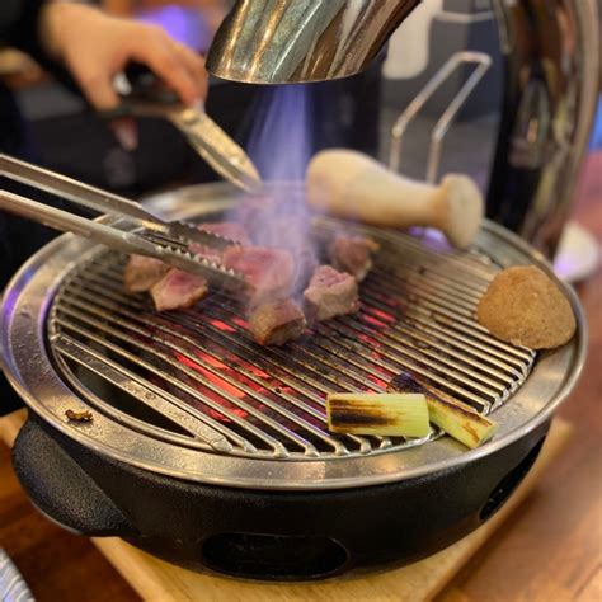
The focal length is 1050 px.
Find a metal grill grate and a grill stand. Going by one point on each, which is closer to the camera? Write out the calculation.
Metal grill grate: at (288, 380), depth ≈ 62.9 cm
Grill stand: at (266, 513), depth ≈ 55.2 cm
Depths: 55.2 < 62.9
Closer: grill stand
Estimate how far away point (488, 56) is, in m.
0.891
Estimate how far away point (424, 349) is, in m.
0.665
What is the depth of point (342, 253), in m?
0.738
